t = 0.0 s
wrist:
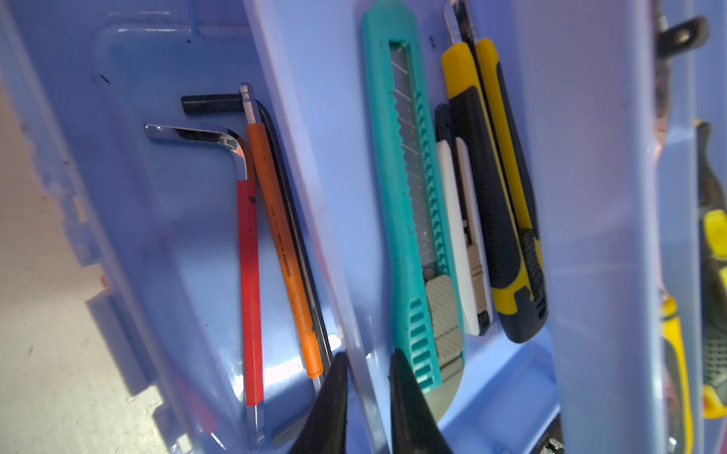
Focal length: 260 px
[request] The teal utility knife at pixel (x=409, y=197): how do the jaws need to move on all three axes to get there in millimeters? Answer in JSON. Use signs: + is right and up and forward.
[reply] {"right_mm": 18, "up_mm": 52, "forward_mm": 30}
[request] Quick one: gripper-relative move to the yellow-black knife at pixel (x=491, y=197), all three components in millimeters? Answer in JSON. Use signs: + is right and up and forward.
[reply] {"right_mm": 63, "up_mm": 42, "forward_mm": 54}
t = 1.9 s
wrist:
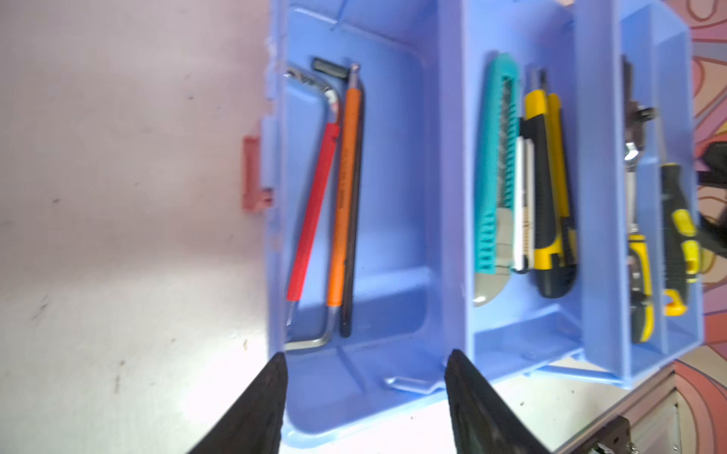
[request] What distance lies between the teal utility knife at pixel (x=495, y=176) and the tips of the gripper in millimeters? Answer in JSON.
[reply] {"estimate_mm": 133}
